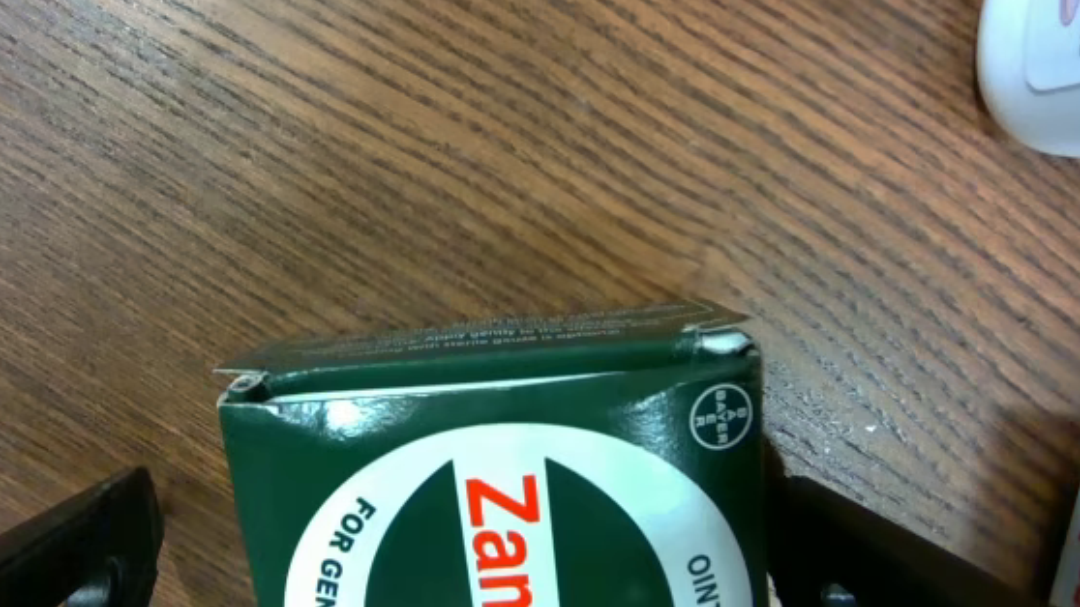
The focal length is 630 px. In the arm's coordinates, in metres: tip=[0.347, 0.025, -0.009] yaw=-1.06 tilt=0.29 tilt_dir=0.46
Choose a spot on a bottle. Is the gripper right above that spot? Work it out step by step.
Bottle: pixel (1038, 39)
Where the gripper would land: (474, 502)
Gap right in the image ~ 0.067 m
Gap up in the image ~ 0.064 m
Image right, in the arm's axes = (cos(yaw), sin(yaw)) = (cos(-1.06), sin(-1.06)) = (0.489, -0.872)
Image up, in the arm's axes = (-sin(yaw), cos(yaw)) = (0.872, 0.489)
Move = gap right * image right + gap up * image up = 0.067 * (0.489, -0.872) + 0.064 * (0.872, 0.489) = (0.089, -0.027) m
Target = tip + move = (0.347, 0.025) + (0.089, -0.027) = (0.436, -0.002) m
Distance to move = sqrt(0.089**2 + (-0.027)**2) = 0.093 m
Lined up (within 0.02 m)? 0.093 >= 0.02, so no
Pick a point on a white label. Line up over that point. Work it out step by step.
White label: pixel (1065, 4)
Where the gripper would land: (474, 502)
Gap right in the image ~ 0.067 m
Gap up in the image ~ 0.068 m
Image right, in the arm's axes = (cos(yaw), sin(yaw)) = (cos(-1.06), sin(-1.06)) = (0.489, -0.872)
Image up, in the arm's axes = (-sin(yaw), cos(yaw)) = (0.872, 0.489)
Move = gap right * image right + gap up * image up = 0.067 * (0.489, -0.872) + 0.068 * (0.872, 0.489) = (0.092, -0.025) m
Target = tip + move = (0.347, 0.025) + (0.092, -0.025) = (0.439, 0.000) m
Distance to move = sqrt(0.092**2 + (-0.025)**2) = 0.095 m
Lined up already (within 0.02 m)? 0.095 >= 0.02, so no
